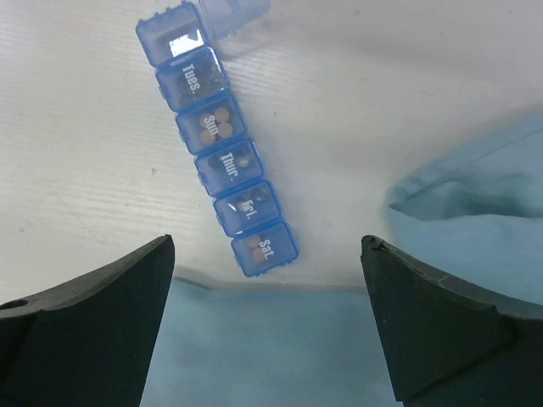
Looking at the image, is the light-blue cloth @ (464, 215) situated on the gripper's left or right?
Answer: right
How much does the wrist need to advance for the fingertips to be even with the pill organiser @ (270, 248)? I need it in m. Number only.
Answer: 0.031
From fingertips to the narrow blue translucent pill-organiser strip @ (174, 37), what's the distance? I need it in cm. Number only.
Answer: 13.7
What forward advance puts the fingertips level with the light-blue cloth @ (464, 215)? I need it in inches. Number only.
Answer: 1.9
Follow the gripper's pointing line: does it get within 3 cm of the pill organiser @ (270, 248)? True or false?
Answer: False
